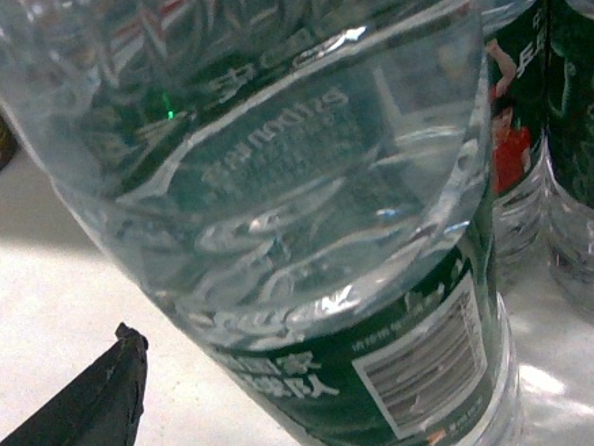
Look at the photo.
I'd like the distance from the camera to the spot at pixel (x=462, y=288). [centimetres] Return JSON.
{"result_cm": 7.7}

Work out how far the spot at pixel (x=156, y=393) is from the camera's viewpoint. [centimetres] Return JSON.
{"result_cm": 22.4}

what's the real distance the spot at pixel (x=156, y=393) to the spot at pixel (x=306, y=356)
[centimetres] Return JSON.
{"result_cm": 17.0}

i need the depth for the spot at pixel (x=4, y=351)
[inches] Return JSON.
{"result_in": 10.6}

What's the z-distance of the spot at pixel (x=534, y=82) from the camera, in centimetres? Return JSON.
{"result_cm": 13.3}

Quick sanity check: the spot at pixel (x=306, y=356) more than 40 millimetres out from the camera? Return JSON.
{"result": true}

